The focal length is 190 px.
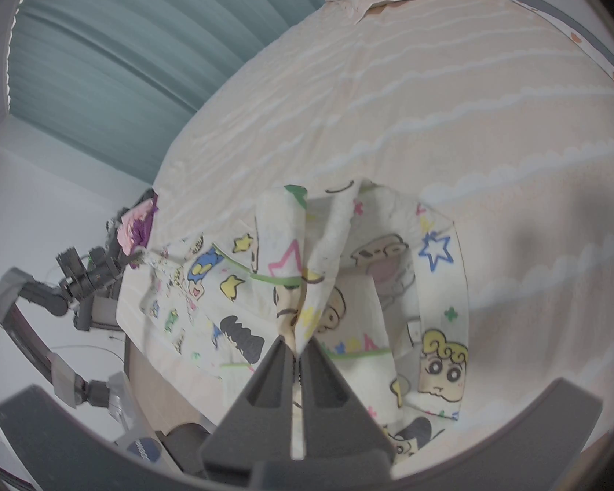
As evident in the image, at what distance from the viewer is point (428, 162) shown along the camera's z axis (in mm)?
134

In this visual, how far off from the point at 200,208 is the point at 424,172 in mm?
390

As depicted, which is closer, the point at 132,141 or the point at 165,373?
the point at 165,373

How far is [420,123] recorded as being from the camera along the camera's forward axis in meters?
0.14

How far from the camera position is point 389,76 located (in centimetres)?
17.7

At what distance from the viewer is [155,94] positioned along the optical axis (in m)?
1.00

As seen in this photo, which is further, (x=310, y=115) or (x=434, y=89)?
(x=310, y=115)

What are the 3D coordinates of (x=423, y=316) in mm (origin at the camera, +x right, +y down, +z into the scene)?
(73, 44, 105)

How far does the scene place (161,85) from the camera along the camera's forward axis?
0.95 meters

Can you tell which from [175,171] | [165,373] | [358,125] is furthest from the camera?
[175,171]

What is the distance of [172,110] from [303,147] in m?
1.86

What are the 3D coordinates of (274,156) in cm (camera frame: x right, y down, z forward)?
(-4.7, -13.1, 25.8)

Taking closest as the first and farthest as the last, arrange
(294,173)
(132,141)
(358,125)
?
(358,125) < (294,173) < (132,141)

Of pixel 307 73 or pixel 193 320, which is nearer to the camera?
pixel 193 320

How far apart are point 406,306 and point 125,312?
3.427ft

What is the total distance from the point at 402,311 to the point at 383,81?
25.7 cm

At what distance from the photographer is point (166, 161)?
1026 mm

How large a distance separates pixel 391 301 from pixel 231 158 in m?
0.38

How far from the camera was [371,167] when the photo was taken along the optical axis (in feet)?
0.54

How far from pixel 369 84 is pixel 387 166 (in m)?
0.14

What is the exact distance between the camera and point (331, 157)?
7.67 inches

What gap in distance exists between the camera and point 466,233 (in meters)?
0.11

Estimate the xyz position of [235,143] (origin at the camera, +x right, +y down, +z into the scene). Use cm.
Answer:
(-15.5, -22.3, 36.2)
